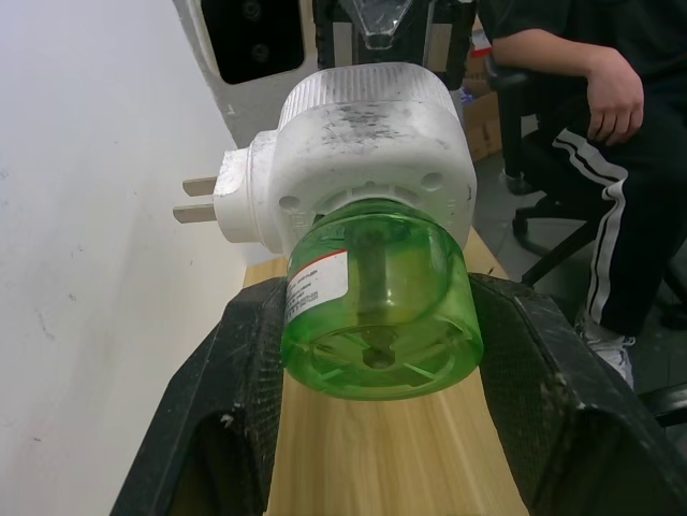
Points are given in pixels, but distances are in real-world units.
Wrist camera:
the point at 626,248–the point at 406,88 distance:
92 cm
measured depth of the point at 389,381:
9 cm
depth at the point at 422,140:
10 cm
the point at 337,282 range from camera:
8 cm
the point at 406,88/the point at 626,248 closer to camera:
the point at 406,88
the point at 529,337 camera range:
7 cm
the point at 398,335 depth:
8 cm
